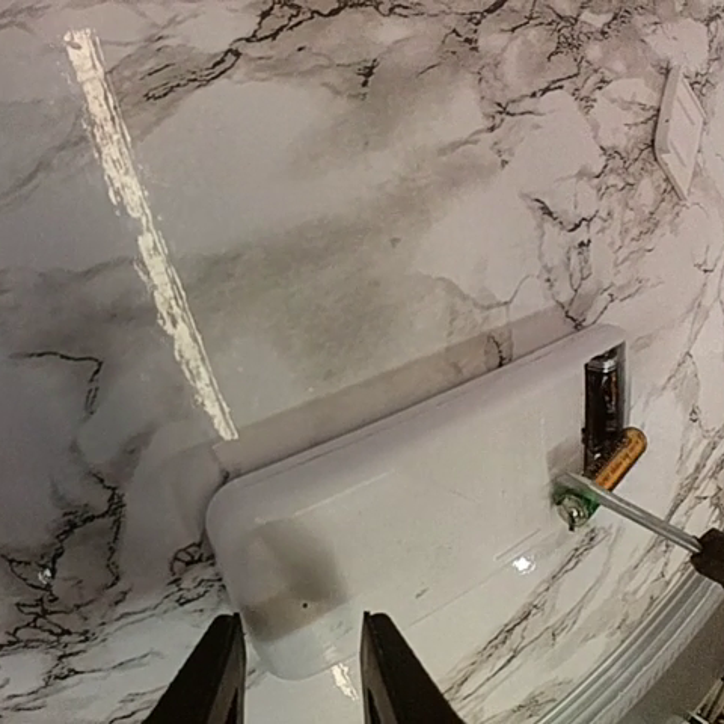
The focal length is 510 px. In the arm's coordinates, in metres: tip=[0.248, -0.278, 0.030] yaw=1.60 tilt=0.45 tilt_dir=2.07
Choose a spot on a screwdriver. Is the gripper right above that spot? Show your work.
Screwdriver: pixel (718, 557)
Going straight down, the gripper lands at: (291, 620)
Gap right in the image ≈ 0.101 m
Gap up in the image ≈ 0.001 m
Image right, in the arm's axes = (cos(yaw), sin(yaw)) = (cos(1.60), sin(1.60)) = (-0.029, 1.000)
Image up, in the arm's axes = (-sin(yaw), cos(yaw)) = (-1.000, -0.029)
Move = gap right · image right + gap up · image up = 0.101 · (-0.029, 1.000) + 0.001 · (-1.000, -0.029) = (-0.004, 0.101) m
Target = tip + move = (0.248, -0.278) + (-0.004, 0.101) = (0.244, -0.177) m
Length of the move = √((-0.004)² + 0.101²) = 0.101 m
Lined up (within 0.02 m)? 0.101 ≥ 0.02, so no
